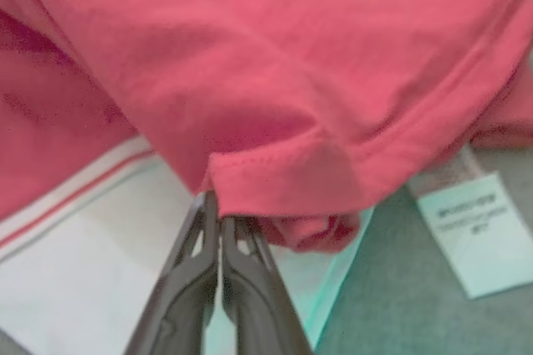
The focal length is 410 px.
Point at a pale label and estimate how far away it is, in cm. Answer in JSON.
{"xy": [483, 228], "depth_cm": 12.6}
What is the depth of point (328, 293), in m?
0.123
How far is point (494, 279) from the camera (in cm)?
11.6
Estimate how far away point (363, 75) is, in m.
0.149
